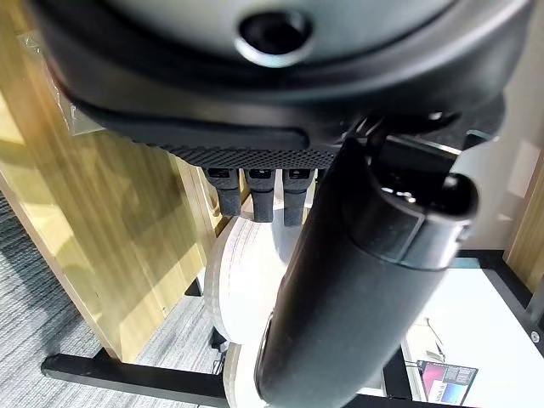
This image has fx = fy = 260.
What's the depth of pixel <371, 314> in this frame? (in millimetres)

About 63 mm.

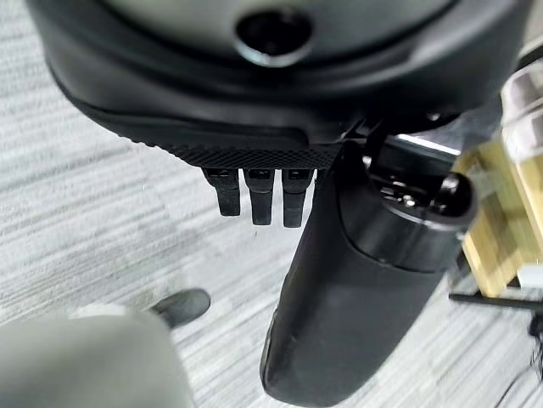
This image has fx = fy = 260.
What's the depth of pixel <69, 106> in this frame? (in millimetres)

About 502 mm.

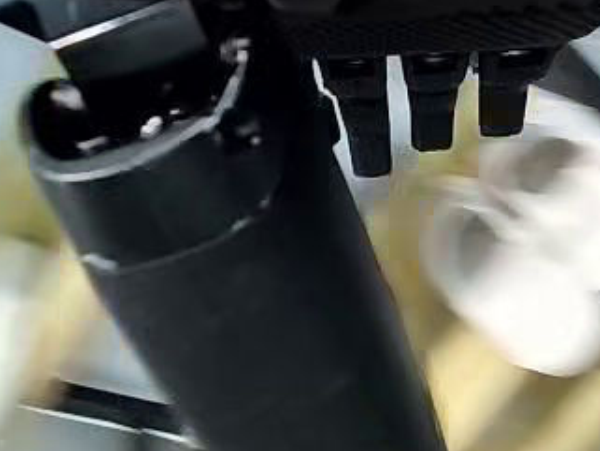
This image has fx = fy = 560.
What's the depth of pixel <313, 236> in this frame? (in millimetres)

About 64 mm.

